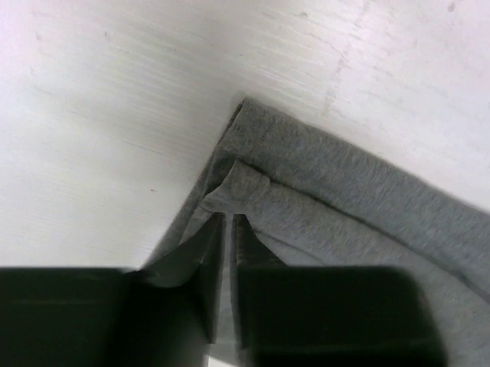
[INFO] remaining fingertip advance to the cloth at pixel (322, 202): 2.3 cm
